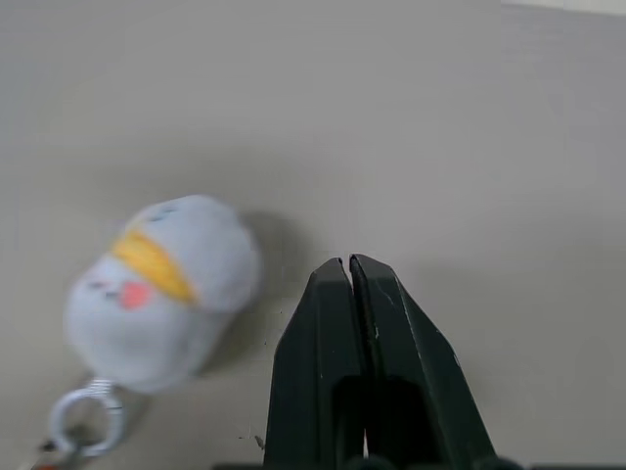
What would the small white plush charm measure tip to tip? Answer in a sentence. I'd say 71 mm.
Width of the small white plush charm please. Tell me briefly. Best guess: 49 mm.
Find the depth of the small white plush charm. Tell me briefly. Depth: 124 mm.
